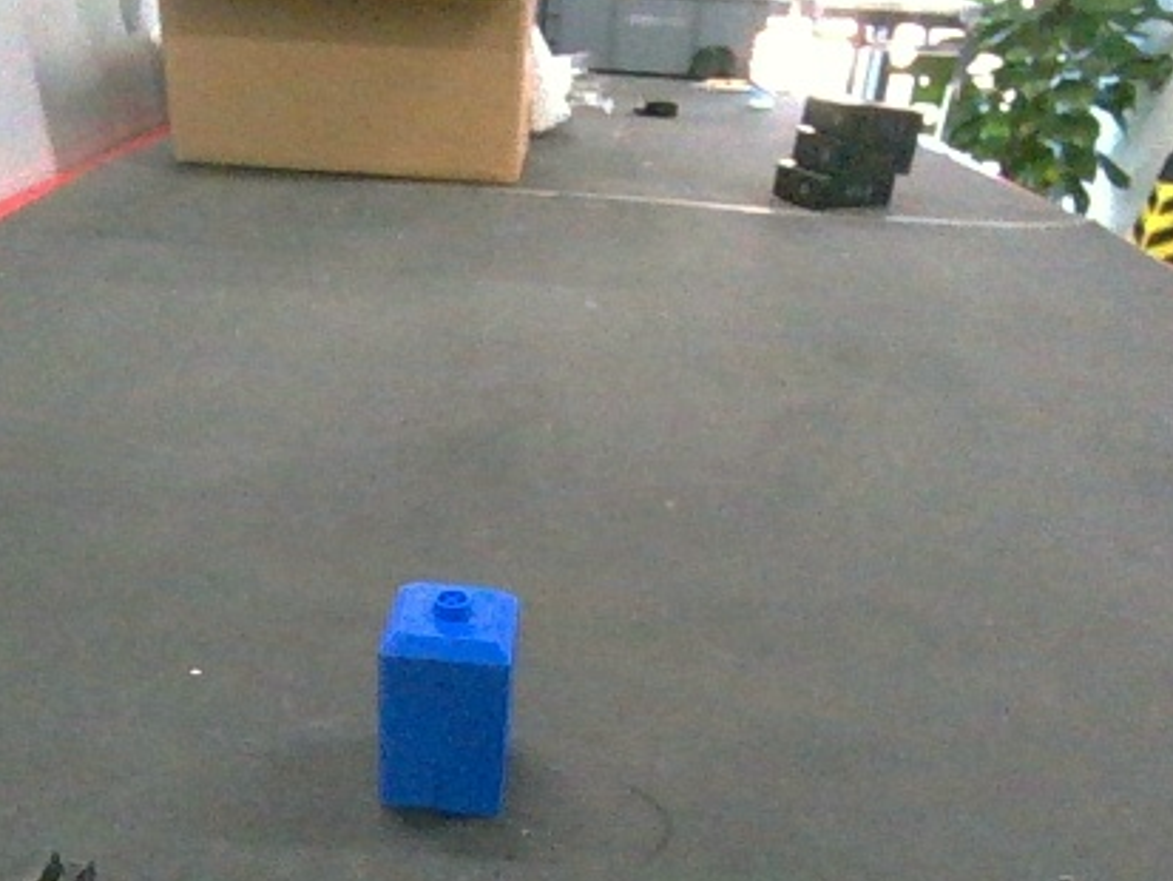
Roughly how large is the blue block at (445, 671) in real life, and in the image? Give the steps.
True size: about 8.3 cm
Edge pixels: (435, 813), (452, 586)
Apparent size = sqrt((452 - 435)^2 + (813 - 586)^2) = 228 px
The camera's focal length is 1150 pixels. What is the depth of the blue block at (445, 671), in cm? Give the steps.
Distance from the camera = focal length * true size / apparent size = 1150 * 8.3 / 228 = 41.9 cm
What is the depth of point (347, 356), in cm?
87.0
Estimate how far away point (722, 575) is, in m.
0.589
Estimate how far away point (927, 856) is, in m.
0.411
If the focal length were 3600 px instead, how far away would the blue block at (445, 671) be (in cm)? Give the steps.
Distance from the camera = focal length * true size / apparent size = 3600 * 8.3 / 228 = 131.1 cm
